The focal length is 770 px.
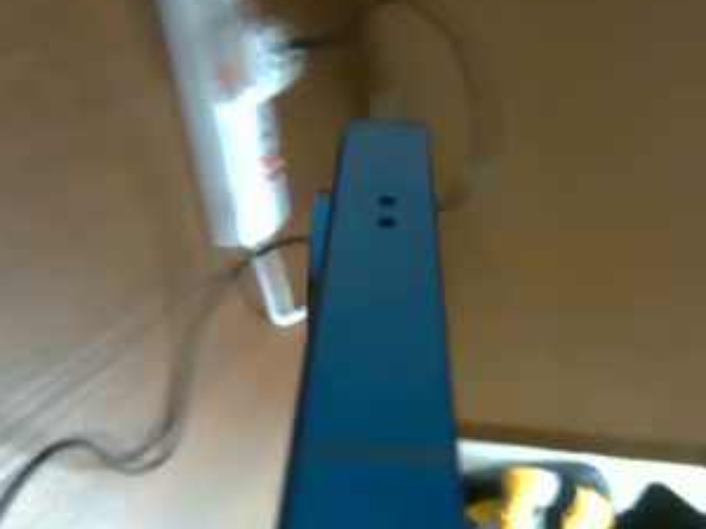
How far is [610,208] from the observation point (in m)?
0.841

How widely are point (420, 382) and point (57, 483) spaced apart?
371mm

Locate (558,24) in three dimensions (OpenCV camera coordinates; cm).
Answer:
(21.3, -24.6, 79.9)

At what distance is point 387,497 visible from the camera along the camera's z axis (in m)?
0.070

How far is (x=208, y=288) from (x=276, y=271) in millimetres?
110

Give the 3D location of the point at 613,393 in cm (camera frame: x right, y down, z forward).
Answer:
(32.2, 16.0, 92.8)

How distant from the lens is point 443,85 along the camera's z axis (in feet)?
2.861

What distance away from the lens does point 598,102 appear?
80.7 centimetres

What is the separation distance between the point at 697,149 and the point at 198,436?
0.581 m

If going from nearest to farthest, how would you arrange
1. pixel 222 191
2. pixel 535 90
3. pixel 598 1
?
1. pixel 222 191
2. pixel 598 1
3. pixel 535 90

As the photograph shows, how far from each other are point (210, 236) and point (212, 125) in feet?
0.254

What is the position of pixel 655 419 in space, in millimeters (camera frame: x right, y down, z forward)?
(372, 191, 917)

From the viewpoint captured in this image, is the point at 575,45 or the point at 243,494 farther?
the point at 575,45

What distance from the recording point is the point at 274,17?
665 millimetres

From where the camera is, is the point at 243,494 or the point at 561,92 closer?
the point at 243,494

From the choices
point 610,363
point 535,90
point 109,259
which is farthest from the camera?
point 610,363

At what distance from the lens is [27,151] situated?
1.283ft

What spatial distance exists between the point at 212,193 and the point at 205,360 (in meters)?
0.118

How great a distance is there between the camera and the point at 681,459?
0.909 meters

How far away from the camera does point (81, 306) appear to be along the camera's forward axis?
16.66 inches

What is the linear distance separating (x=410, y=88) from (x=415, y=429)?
839mm

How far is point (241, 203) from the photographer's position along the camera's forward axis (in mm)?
550

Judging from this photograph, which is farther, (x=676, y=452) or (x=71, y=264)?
(x=676, y=452)
